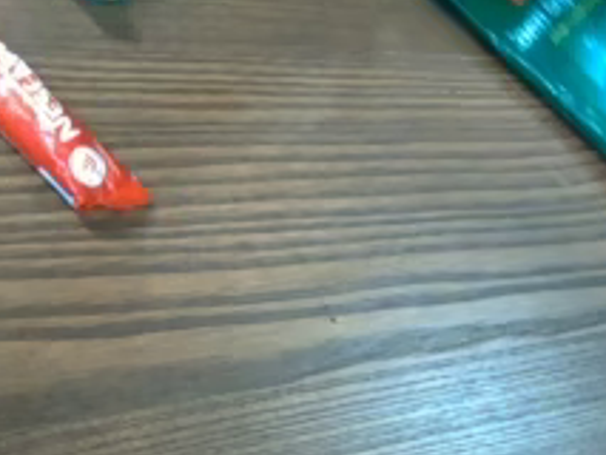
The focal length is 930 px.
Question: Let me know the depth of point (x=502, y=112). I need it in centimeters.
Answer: 46.7 centimeters

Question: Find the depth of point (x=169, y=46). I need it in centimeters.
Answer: 39.1 centimeters

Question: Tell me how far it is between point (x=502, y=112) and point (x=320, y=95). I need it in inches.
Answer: 4.0 inches

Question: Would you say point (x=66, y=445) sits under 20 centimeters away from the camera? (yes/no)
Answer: no

